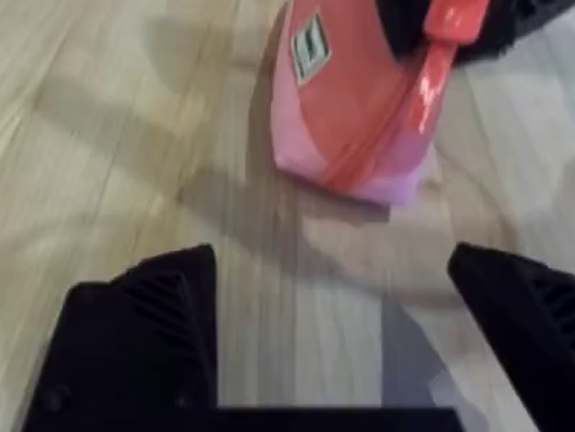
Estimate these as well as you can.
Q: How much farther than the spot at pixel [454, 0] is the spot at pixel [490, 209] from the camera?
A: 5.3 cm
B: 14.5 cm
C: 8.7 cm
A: B
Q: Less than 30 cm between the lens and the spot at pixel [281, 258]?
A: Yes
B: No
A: A
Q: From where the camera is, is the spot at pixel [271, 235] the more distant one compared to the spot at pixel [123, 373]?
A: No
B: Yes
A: B
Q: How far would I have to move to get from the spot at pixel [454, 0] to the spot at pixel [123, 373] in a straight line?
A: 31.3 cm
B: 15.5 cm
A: B
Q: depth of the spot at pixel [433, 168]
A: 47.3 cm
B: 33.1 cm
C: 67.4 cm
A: B
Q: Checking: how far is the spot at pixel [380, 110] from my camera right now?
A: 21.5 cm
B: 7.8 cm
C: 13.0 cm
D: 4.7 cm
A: A
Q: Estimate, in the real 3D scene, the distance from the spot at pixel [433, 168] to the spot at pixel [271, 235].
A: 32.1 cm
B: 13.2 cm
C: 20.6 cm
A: B
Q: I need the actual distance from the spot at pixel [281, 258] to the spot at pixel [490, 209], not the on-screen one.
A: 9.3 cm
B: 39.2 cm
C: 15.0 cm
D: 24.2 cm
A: C
